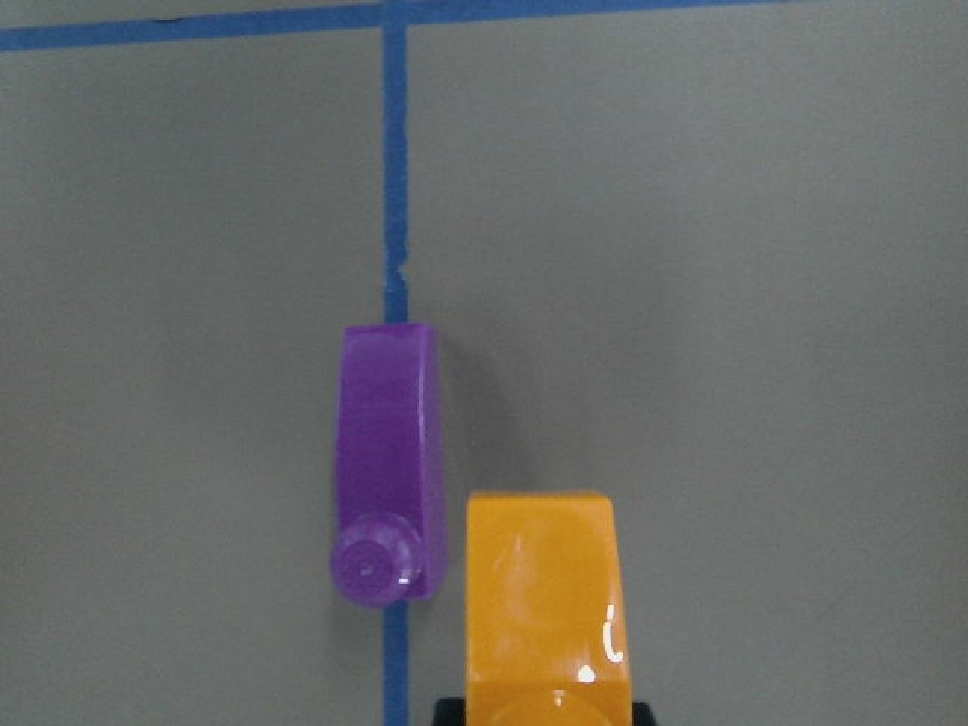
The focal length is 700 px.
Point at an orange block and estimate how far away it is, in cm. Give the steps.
Location: (546, 611)
Edges: (468, 608), (623, 608)
Size in pixels = 623 − 468 = 155 px
Actual size ≈ 3.4 cm
Depth = focal length × actual size / size in pixels = 700 × 3.4 / 155 = 15.4 cm
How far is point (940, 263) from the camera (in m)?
0.257
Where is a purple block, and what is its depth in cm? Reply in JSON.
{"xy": [387, 558], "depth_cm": 21.1}
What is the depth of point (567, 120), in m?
0.272
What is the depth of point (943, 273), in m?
0.257
